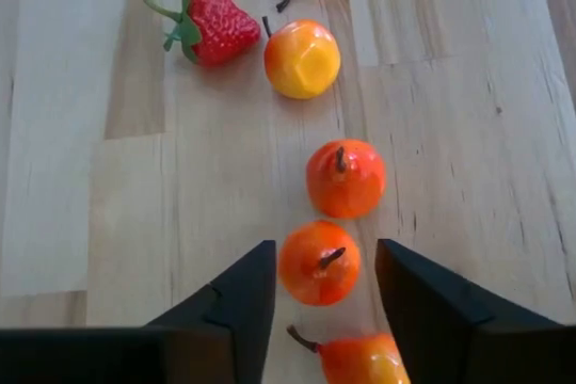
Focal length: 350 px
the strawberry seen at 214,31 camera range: 14 centimetres
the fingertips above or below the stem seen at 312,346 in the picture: above
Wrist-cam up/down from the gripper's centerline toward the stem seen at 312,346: down
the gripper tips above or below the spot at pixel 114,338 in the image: above
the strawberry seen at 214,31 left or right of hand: left
